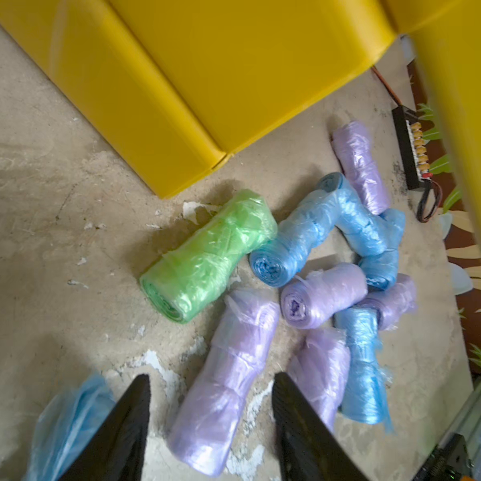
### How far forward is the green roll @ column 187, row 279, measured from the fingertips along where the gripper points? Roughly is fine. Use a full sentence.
The approach depth from the fingertips to the green roll @ column 187, row 279 is about 7 cm.

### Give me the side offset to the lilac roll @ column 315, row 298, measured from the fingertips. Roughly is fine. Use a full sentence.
Relative to the jaws, the side-to-side position of the lilac roll @ column 315, row 298 is 8 cm to the right.

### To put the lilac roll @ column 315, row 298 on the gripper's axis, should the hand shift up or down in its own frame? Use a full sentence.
To aim directly at the lilac roll @ column 315, row 298, the end effector must shift, in its own frame, down.

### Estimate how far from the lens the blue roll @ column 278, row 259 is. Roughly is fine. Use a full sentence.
Looking through the camera, the blue roll @ column 278, row 259 is about 21 cm away.

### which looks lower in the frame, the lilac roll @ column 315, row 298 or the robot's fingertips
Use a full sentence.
In the frame, the robot's fingertips appear lower than the lilac roll @ column 315, row 298.

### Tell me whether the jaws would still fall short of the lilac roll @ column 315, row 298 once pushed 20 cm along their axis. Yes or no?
No.

